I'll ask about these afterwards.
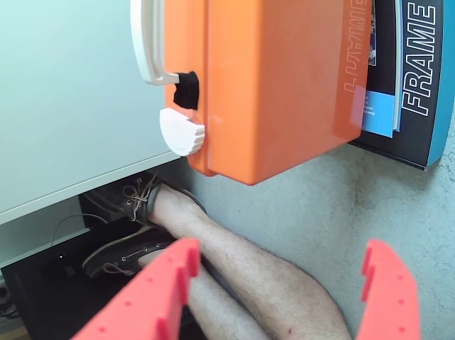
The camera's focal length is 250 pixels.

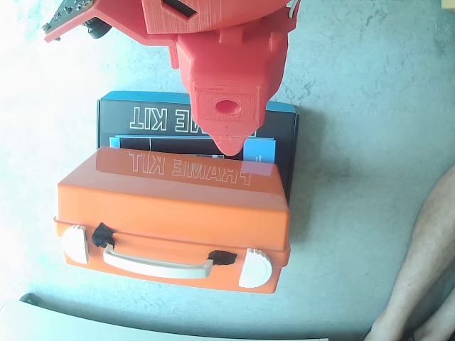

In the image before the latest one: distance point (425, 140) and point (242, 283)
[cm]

They're about 24.7 centimetres apart.

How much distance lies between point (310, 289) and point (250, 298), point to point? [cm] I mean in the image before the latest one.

Looks like 7.5 centimetres.

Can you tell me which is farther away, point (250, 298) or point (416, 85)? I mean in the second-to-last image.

The farther one is point (250, 298).

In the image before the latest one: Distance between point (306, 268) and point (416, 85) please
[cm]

The distance is about 24.8 centimetres.

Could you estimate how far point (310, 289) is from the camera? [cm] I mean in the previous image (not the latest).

Point (310, 289) sits about 30.9 centimetres away.

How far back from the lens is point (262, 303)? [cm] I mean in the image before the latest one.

I'd estimate 31.0 centimetres.

